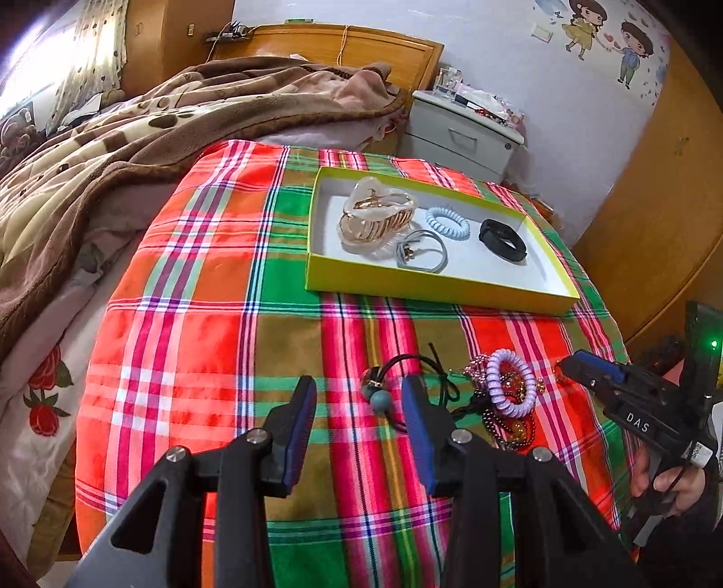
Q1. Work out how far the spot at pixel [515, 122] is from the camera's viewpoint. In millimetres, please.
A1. Its depth is about 822 mm.

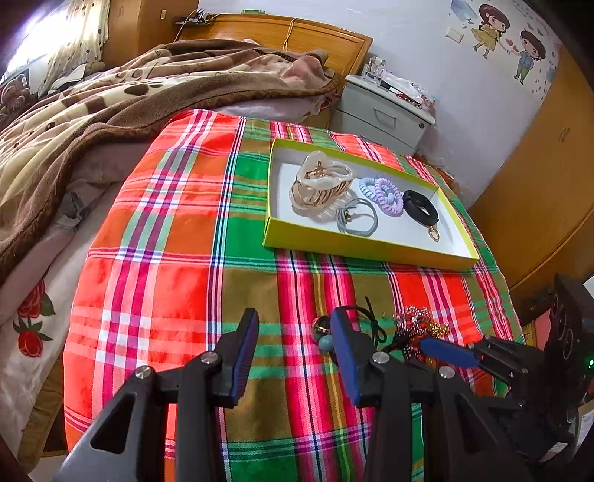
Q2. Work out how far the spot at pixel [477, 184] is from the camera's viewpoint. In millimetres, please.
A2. Its depth is about 1062 mm.

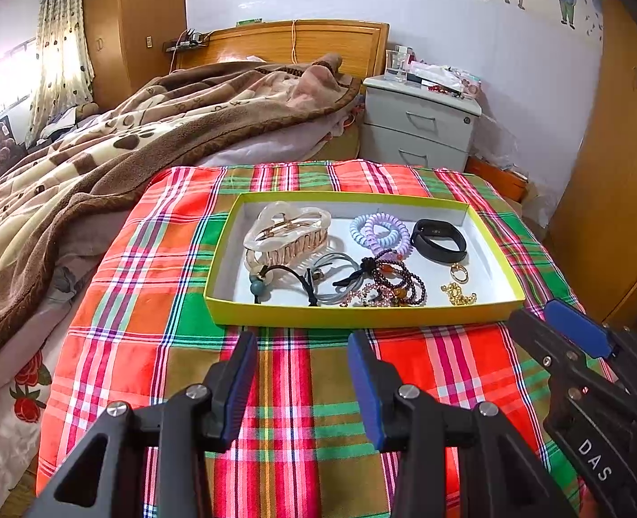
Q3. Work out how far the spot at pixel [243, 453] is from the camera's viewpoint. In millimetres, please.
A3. Its depth is about 141 mm.

